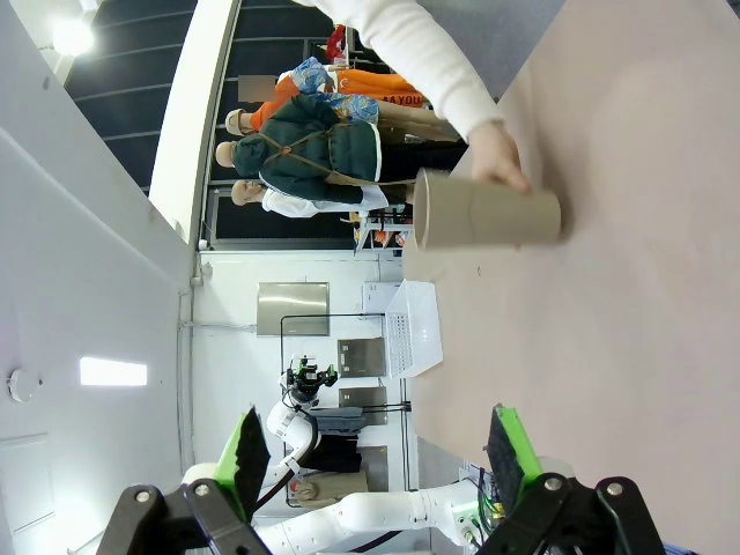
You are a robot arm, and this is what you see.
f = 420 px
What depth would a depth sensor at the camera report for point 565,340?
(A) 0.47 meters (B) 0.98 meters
(A)
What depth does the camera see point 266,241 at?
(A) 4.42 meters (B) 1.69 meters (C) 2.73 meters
(A)
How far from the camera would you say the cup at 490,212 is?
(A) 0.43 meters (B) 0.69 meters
(A)
